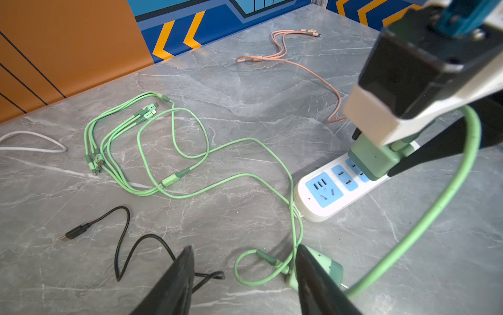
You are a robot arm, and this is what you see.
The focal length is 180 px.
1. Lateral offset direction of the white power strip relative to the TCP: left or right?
right
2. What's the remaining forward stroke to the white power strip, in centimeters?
11.7 cm
